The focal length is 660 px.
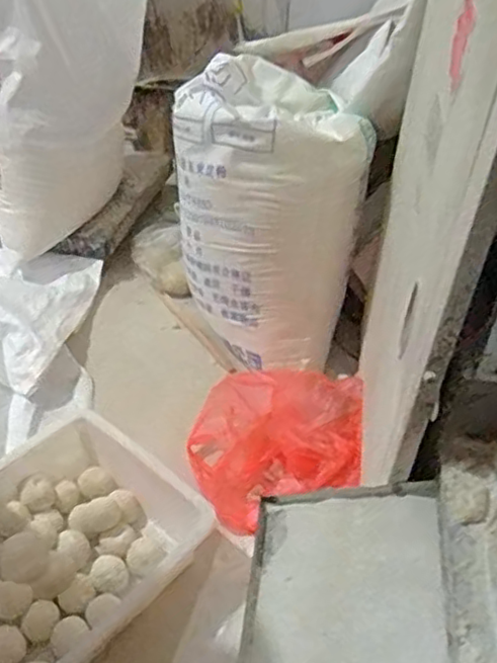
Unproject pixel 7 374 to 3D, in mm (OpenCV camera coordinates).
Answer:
(-449, 80, 1209)

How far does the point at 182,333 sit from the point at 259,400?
0.32 m

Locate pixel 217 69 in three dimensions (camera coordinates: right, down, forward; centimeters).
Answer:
(-5.4, -44.9, 113.2)

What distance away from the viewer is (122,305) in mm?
1437

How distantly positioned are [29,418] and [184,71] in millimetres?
1011

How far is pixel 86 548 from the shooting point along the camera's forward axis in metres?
0.99

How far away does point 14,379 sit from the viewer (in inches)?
47.27

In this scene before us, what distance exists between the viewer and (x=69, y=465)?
107.2 cm

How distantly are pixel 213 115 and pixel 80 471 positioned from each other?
61.2 cm

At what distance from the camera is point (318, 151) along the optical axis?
1.01 meters

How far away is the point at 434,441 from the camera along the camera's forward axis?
0.72 meters

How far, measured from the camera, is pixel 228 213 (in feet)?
3.66

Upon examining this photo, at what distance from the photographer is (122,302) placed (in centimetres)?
144.5

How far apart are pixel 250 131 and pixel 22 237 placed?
653 mm

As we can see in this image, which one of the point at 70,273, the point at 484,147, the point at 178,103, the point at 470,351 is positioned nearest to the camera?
the point at 484,147

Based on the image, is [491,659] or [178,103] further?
[178,103]

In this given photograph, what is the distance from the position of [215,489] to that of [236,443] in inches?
3.36

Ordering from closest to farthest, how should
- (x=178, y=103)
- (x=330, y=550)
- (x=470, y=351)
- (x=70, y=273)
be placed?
1. (x=470, y=351)
2. (x=330, y=550)
3. (x=178, y=103)
4. (x=70, y=273)

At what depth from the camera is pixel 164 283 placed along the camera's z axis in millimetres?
1460

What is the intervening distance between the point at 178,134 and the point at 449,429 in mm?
667

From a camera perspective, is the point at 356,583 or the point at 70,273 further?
the point at 70,273

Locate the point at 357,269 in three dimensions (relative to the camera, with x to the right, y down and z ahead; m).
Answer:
(0.206, -0.116, 1.251)

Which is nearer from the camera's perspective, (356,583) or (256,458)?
(356,583)
